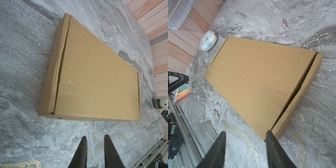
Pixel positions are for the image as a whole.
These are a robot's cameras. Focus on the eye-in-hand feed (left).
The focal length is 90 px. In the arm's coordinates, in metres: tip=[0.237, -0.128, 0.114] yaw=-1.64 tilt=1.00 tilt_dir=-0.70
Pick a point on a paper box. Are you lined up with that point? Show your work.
Paper box: pixel (95, 75)
Spot straight below the gripper: (54, 130)
Gap right in the image ≈ 0.047 m
Gap up in the image ≈ 0.093 m
Image right, in the arm's axes = (cos(yaw), sin(yaw)) = (cos(-1.64), sin(-1.64)) = (-0.069, -0.998)
Image up, in the arm's axes = (-sin(yaw), cos(yaw)) = (0.998, -0.069)
Move = gap right × image right + gap up × image up = 0.047 × (-0.069, -0.998) + 0.093 × (0.998, -0.069) = (0.090, -0.053) m
Goal = tip + move = (0.237, -0.128) + (0.090, -0.053) = (0.327, -0.181) m
Distance to move = √(0.090² + (-0.053)²) = 0.104 m
Lined up (within 0.02 m)? 0.104 ≥ 0.02, so no
